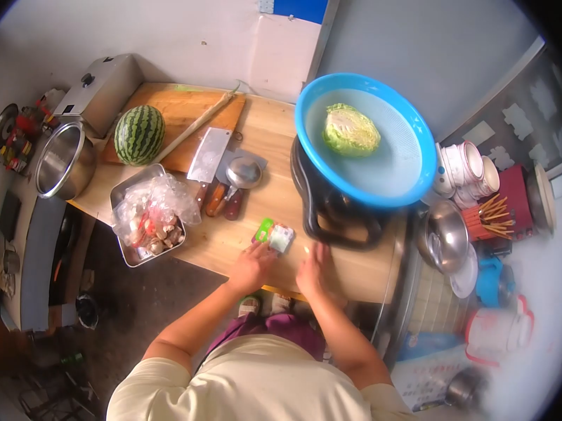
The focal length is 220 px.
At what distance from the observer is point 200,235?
54.0 centimetres

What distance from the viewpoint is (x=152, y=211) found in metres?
0.43

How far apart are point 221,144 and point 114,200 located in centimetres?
35.7

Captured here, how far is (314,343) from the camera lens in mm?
497

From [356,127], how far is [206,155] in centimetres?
40.2

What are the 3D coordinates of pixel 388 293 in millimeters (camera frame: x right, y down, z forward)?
(309, 228, 531)

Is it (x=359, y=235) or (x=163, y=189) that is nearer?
(x=163, y=189)

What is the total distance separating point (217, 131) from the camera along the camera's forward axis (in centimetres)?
59.5

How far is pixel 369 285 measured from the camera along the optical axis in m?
0.52

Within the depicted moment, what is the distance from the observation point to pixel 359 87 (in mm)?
473

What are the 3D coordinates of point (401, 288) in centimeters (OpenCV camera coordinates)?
(39.0, 24.0, 58.2)

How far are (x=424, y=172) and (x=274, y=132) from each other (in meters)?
0.45

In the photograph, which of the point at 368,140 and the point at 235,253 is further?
the point at 235,253

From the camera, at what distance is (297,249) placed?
22.01 inches

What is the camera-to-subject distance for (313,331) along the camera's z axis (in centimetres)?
56.7

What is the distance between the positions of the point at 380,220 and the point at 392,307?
31.2 centimetres

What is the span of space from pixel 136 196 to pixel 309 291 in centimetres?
47.8

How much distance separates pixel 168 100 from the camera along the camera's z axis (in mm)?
621

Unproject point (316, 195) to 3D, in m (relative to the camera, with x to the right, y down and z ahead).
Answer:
(0.085, -0.036, 0.515)

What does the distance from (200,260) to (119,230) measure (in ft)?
0.77
